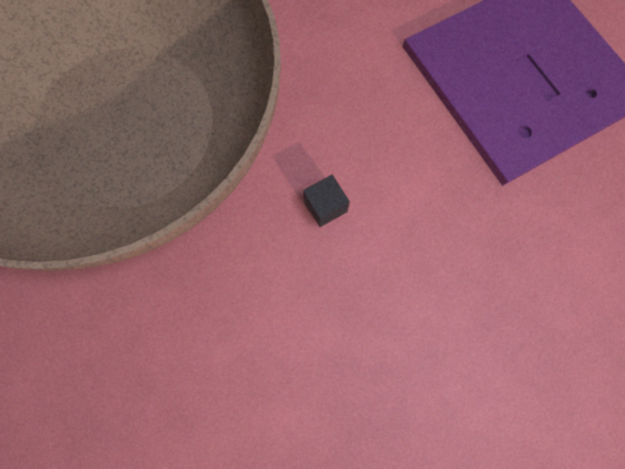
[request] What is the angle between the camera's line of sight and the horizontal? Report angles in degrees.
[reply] ~75°
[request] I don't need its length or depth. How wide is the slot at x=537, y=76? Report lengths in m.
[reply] ~0.013 meters
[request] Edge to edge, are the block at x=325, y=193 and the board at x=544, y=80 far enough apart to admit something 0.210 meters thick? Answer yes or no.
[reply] no
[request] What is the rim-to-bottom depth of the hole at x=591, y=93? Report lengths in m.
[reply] ~0.006 meters
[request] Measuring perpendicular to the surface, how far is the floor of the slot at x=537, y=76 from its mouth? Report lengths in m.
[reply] ~0.003 meters
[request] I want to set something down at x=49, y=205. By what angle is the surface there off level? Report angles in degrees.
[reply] ~35°
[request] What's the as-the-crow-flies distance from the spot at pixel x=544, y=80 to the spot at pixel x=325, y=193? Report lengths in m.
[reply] ~0.201 meters
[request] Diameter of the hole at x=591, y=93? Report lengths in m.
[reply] ~0.008 meters
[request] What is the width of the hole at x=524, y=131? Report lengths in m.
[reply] ~0.011 meters
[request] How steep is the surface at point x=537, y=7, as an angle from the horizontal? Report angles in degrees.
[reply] ~0°
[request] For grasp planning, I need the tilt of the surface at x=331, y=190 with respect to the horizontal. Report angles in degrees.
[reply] ~0°
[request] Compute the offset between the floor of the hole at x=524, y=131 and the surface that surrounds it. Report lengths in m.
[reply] ~0.004 meters
